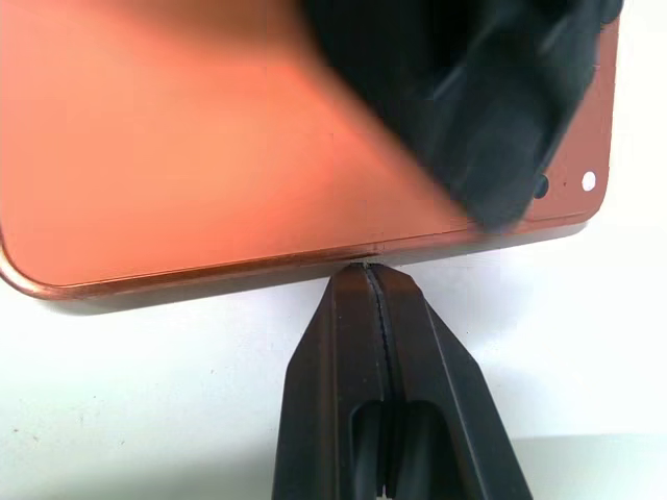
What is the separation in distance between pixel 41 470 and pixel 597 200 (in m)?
0.157

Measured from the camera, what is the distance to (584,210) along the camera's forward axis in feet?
0.399

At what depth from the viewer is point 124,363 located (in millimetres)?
89

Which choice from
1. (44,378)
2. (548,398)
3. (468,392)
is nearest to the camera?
(468,392)

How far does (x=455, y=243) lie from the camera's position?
0.363 ft

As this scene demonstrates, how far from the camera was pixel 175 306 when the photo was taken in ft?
0.302

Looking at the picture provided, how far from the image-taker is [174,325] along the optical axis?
0.092m

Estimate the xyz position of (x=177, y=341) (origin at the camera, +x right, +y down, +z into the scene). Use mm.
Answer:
(-34, 21, 92)

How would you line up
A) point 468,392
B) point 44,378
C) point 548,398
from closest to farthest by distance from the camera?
point 468,392 → point 44,378 → point 548,398

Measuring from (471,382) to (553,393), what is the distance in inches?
2.97

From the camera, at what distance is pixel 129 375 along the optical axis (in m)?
0.090

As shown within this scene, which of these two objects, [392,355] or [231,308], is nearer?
[392,355]

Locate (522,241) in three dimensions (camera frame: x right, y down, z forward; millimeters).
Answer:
(58, -3, 123)

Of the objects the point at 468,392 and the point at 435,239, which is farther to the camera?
the point at 435,239

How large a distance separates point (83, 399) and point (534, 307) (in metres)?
0.120

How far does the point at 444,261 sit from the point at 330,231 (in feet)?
0.117

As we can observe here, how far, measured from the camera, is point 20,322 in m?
0.084

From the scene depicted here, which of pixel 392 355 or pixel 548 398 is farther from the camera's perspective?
pixel 548 398

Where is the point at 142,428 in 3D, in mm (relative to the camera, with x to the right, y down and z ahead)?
(-41, 39, 89)

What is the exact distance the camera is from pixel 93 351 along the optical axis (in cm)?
8.8

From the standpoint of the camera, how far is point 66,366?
8.6 centimetres

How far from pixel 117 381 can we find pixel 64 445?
0.016 meters

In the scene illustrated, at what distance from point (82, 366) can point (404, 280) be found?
70 millimetres
